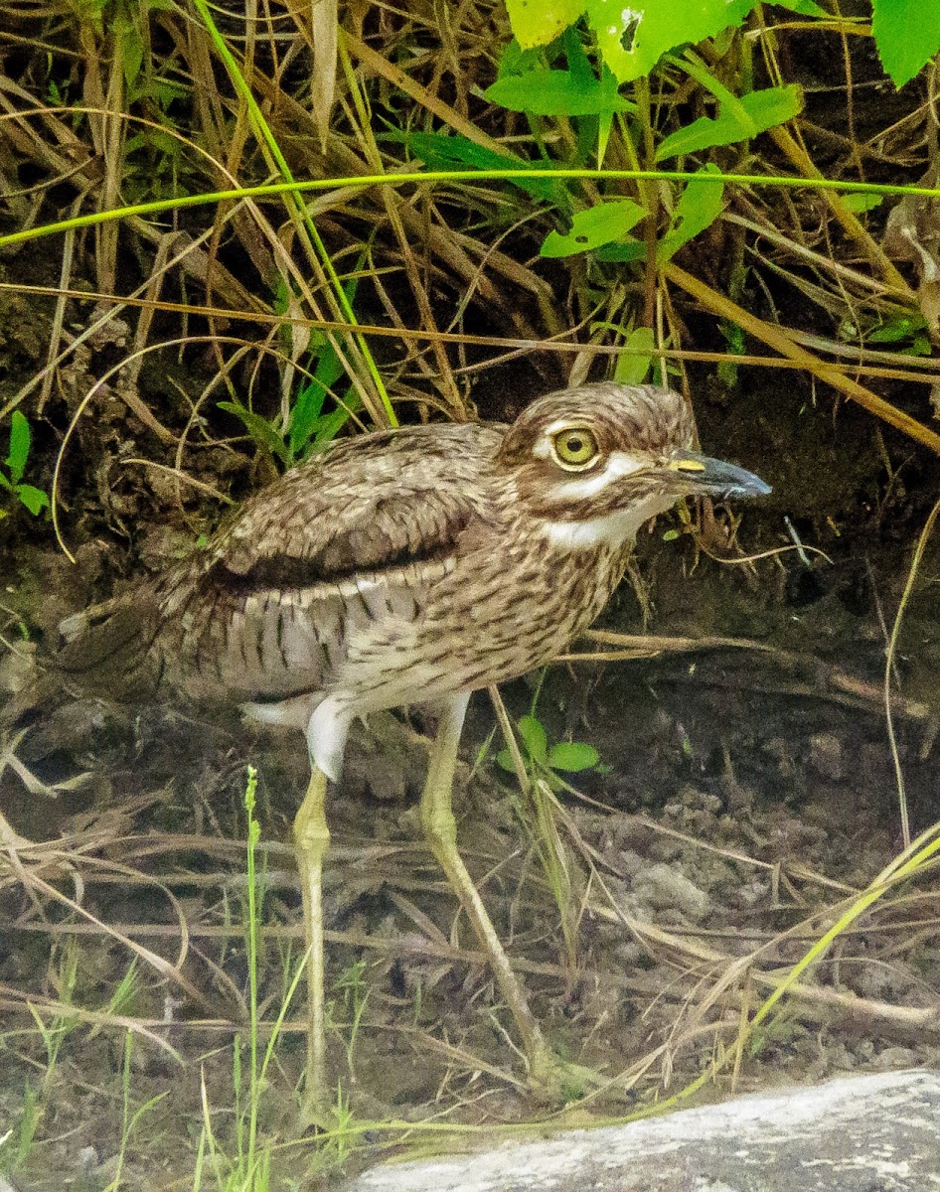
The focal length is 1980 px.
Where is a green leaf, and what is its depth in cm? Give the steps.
Position in the image: (475, 159)
Opposite edges: (385, 135), (556, 183)
Size in the image = sqrt((556 - 385)^2 + (183 - 135)^2) = 178 px
Real size: about 7.3 cm
Distance from the camera = focal length * real size / size in the image = 1980 * 7.3 / 178 = 81.2 cm
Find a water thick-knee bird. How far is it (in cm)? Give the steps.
Position in the image: (409, 597)
Opposite edges: (105, 692), (684, 400)
Size in the image = sqrt((684 - 105)^2 + (692 - 400)^2) = 648 px
Real size: about 24.8 cm
Distance from the camera = focal length * real size / size in the image = 1980 * 24.8 / 648 = 75.8 cm
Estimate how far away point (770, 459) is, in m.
0.867
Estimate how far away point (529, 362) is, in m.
0.861
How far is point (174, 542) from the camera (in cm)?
87.6
